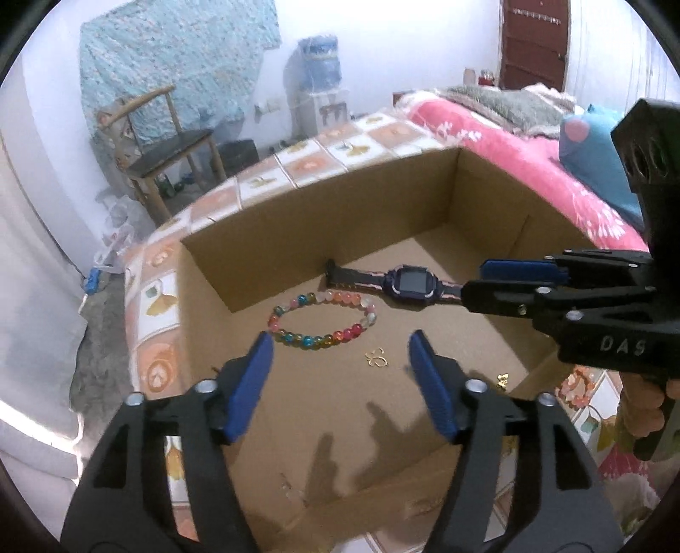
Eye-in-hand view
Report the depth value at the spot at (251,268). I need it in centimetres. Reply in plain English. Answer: The spot at (251,268) sits about 23.4 cm away.
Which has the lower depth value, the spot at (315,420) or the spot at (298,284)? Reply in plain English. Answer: The spot at (315,420) is closer to the camera.
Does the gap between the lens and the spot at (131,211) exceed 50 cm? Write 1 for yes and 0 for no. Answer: 1
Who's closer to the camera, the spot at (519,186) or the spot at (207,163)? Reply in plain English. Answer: Should be the spot at (519,186).
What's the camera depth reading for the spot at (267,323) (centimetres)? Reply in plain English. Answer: About 25.1 cm.
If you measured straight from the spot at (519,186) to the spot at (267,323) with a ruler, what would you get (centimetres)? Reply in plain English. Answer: About 28.2 cm.
